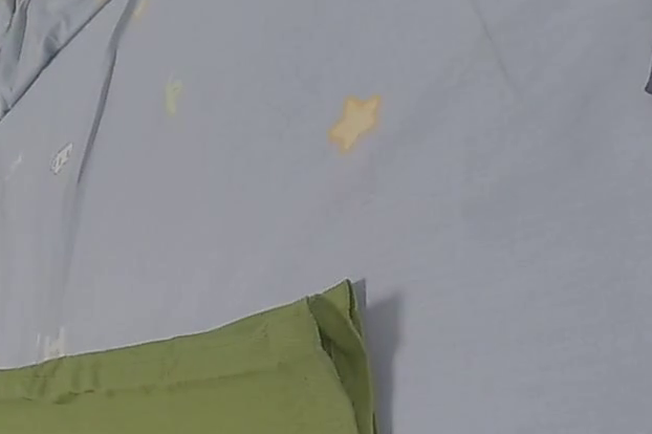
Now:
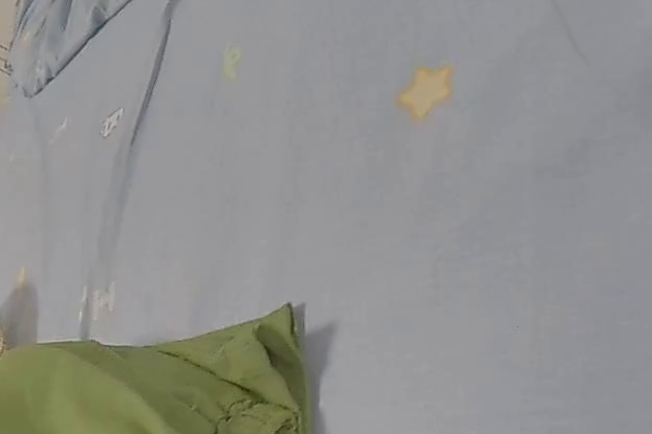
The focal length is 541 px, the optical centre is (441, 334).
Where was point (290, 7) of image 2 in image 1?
[228, 36]
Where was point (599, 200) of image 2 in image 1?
[529, 239]
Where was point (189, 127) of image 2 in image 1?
[132, 163]
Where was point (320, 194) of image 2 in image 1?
[254, 235]
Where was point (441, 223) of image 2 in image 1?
[372, 266]
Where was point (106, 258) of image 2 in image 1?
[58, 299]
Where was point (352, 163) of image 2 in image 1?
[285, 201]
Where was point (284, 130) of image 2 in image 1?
[221, 167]
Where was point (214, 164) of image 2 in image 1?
[155, 202]
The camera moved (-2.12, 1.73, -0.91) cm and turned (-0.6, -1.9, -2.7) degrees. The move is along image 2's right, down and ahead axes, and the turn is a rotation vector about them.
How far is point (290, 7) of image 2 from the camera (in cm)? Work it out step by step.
Match in image 1: (228, 36)
Lens distortion: too large to triangulate
Estimated depth ≈ 37.6 cm
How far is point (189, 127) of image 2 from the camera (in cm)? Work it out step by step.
Match in image 1: (132, 163)
Lens distortion: too large to triangulate
Estimated depth ≈ 40.7 cm
